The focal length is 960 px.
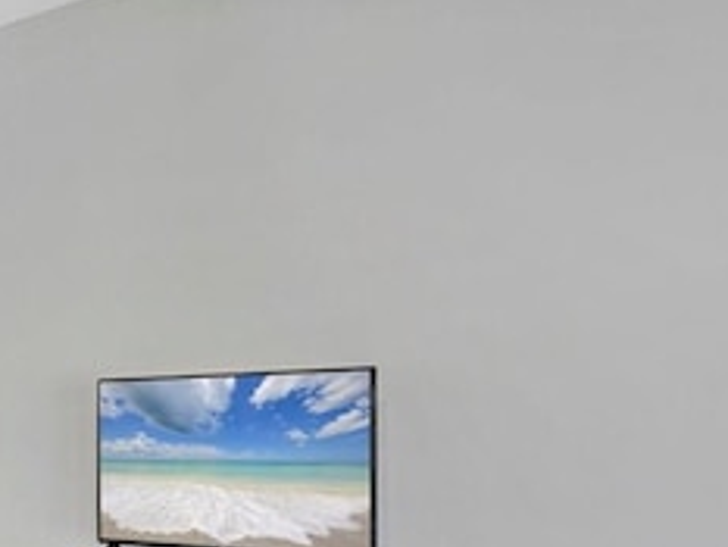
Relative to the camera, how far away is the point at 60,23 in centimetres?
422

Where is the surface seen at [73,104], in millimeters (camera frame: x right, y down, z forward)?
(-1252, -733, 4145)

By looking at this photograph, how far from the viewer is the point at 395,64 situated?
3667 millimetres

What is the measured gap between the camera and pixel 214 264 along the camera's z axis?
3817mm

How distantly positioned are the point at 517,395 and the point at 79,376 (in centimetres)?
179

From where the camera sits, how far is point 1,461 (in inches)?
160

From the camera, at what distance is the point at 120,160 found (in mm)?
4026

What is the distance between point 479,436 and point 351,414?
1.38ft

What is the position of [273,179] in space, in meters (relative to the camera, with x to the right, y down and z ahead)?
(-0.36, -0.35, 3.77)

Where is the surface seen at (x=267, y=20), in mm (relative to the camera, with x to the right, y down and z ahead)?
(-395, -945, 3873)

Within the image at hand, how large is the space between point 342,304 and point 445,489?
0.75m

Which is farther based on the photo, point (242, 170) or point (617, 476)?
point (242, 170)

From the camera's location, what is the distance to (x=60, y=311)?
159 inches

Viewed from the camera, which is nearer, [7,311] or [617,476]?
[617,476]

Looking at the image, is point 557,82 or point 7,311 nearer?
point 557,82

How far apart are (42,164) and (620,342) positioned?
2.45 m

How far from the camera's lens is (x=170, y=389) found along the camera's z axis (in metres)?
3.60

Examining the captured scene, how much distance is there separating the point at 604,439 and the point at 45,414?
2231 millimetres

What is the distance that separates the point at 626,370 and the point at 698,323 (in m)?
0.23

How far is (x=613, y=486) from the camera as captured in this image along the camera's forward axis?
3195 millimetres

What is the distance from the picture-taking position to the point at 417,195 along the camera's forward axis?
11.7ft
